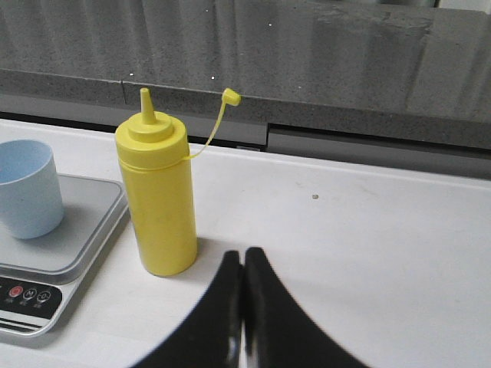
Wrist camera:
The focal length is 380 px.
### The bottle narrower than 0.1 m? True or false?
true

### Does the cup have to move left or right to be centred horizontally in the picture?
right

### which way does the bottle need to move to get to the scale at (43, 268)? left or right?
left

